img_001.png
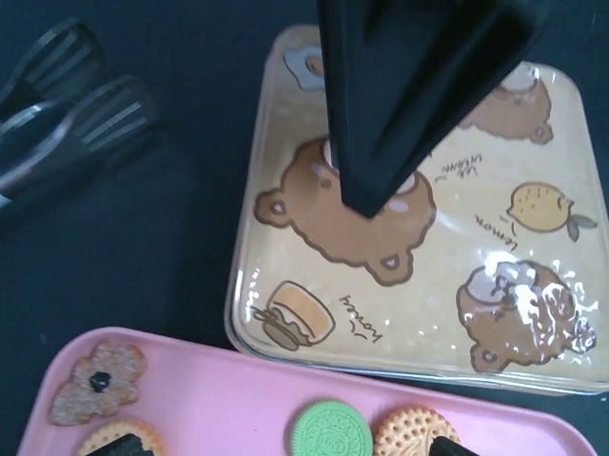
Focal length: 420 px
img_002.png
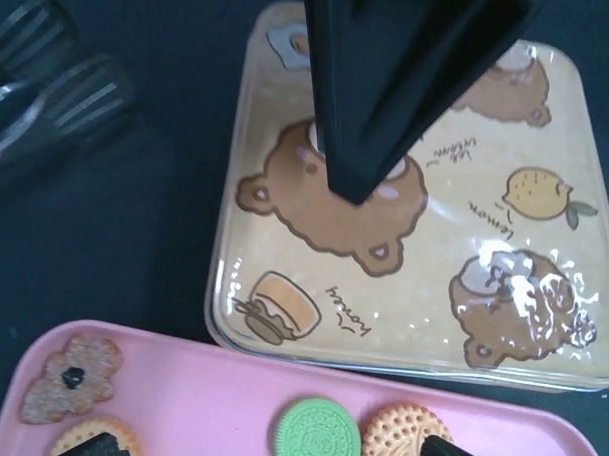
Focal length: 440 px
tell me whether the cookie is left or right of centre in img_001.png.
left
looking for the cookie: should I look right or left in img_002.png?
left
